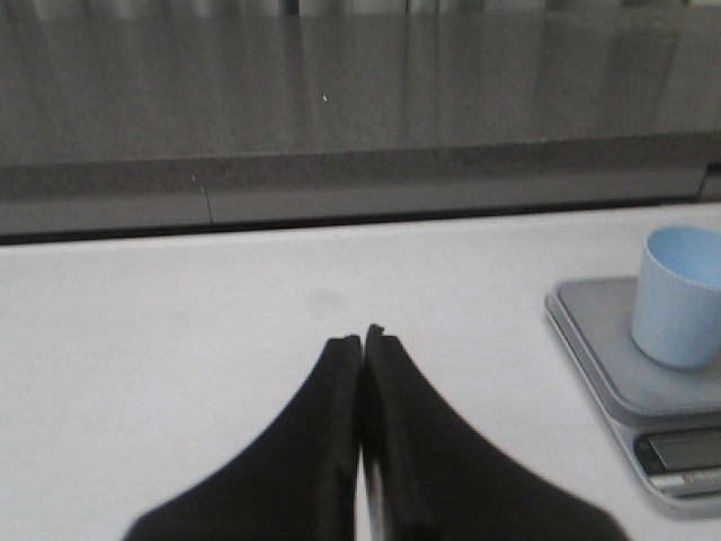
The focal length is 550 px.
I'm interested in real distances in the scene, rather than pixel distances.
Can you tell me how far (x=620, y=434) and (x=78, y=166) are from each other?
546 millimetres

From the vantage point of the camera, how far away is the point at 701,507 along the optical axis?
357 mm

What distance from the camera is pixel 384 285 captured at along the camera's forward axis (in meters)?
0.554

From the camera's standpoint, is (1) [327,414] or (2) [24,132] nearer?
(1) [327,414]

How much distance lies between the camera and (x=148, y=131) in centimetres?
63.0

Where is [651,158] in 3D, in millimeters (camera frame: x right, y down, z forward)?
(327, -98, 627)

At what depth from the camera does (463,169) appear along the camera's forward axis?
61.2cm

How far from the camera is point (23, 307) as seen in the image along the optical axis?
1.733 feet

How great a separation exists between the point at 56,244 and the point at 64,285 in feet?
0.286

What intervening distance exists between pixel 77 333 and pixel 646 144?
61.2 centimetres

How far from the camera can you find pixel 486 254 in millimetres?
597

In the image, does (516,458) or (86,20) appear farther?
(86,20)

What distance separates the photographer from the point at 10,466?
386mm

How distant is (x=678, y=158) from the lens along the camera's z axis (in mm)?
631

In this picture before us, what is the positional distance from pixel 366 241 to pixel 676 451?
35.0 centimetres

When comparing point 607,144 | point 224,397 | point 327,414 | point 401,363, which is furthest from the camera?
point 607,144

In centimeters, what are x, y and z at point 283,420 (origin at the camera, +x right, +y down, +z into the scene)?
(-1.2, 2.7, 8.5)

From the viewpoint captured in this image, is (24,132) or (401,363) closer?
(401,363)

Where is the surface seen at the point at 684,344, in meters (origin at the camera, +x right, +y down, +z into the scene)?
(0.229, 0.070, 0.396)

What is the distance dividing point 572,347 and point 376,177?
10.70 inches

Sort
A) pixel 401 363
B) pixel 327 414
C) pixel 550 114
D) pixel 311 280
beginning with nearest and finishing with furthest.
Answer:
1. pixel 327 414
2. pixel 401 363
3. pixel 311 280
4. pixel 550 114

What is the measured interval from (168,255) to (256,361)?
198 mm

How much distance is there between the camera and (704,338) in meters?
0.390
